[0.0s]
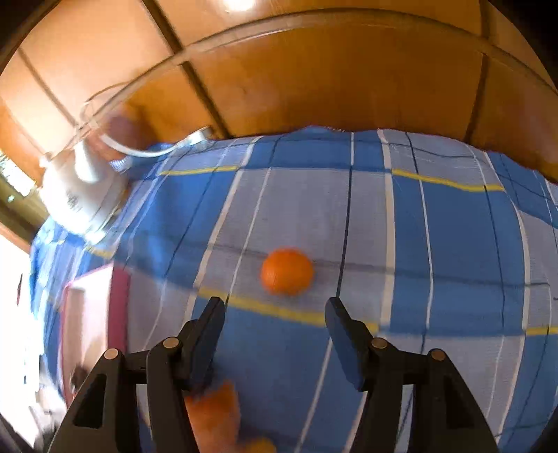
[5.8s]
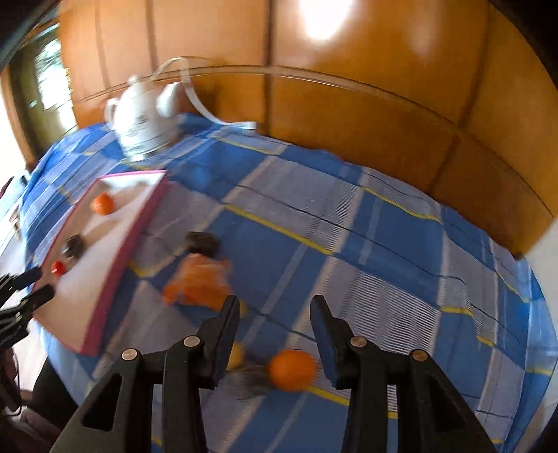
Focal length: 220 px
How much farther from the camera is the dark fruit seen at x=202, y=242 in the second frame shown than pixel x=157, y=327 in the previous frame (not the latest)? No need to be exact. 5 centimeters
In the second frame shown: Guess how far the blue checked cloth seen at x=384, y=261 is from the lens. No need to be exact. Roughly 26 centimeters
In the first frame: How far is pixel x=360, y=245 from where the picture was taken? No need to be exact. Roughly 17 centimeters
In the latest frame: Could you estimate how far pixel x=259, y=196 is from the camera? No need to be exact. Roughly 32 centimeters
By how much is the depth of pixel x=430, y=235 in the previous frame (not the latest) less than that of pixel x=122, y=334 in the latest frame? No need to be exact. 3 centimeters
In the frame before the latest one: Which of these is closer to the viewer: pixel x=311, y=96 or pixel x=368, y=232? Pixel x=368, y=232
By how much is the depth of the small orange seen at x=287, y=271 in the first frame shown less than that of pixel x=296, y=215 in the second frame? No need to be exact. 15 centimeters
